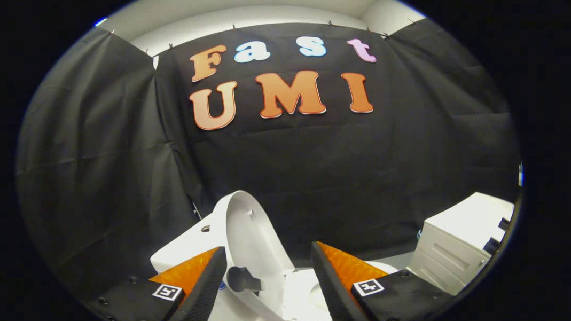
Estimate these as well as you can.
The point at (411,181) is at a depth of 94.3 centimeters.
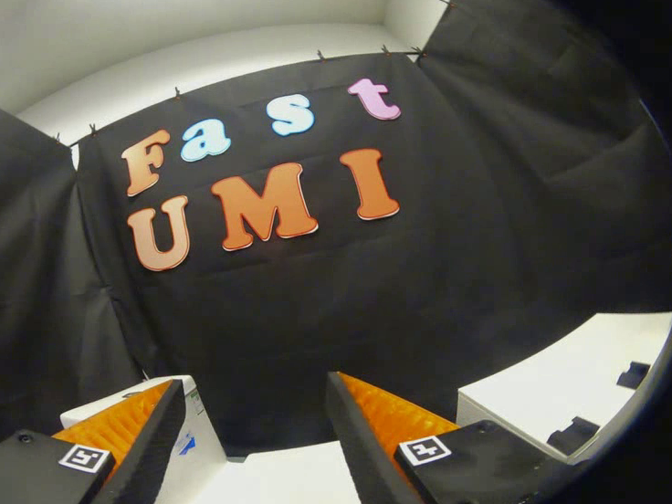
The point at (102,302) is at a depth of 106.0 centimeters.
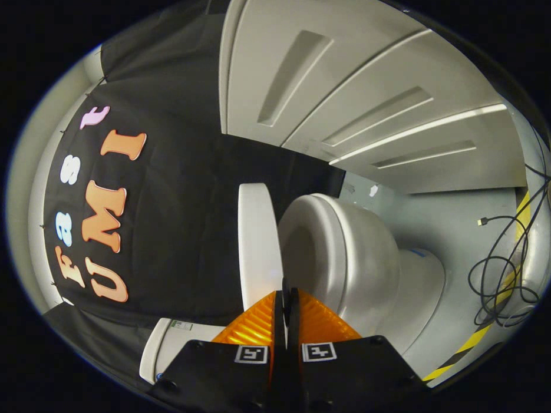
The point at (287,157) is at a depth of 97.1 centimeters.
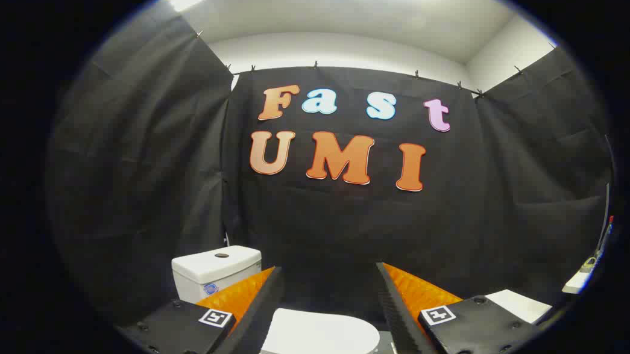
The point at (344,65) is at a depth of 132.9 centimeters.
